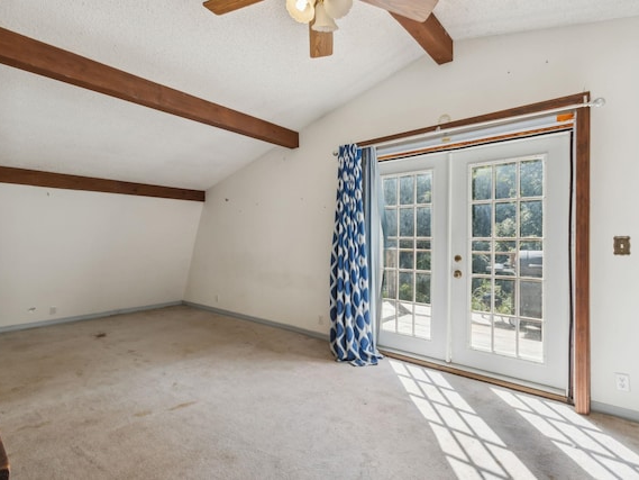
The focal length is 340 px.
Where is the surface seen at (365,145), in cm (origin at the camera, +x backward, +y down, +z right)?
(-352, -97, 48)

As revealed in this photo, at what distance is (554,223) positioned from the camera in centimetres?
260

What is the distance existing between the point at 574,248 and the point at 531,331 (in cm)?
74

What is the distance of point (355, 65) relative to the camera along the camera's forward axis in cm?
315

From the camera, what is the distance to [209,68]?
2808 mm

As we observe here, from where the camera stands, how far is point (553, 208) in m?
2.61

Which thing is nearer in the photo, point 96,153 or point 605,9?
point 605,9

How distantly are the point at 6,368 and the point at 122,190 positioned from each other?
237cm

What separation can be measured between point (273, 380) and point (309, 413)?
2.04 ft

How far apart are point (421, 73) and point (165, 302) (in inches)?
209

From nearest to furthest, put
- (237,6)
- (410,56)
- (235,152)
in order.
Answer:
(237,6)
(410,56)
(235,152)

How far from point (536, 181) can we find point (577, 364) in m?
1.38

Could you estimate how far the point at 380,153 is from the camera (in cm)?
347

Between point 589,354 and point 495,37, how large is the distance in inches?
100

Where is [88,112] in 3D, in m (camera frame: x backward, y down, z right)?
(-3.13, -1.15, -2.09)

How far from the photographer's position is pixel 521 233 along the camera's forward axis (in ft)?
9.06

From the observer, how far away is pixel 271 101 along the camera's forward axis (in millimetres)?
3462

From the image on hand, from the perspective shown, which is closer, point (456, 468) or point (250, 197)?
point (456, 468)

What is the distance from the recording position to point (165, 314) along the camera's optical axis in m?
5.43

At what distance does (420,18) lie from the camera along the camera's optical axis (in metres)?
1.85

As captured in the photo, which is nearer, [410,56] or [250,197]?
[410,56]

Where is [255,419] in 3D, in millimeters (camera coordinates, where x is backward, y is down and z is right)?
(-2305, 1207, -429)

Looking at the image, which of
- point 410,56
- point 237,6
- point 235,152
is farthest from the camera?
point 235,152
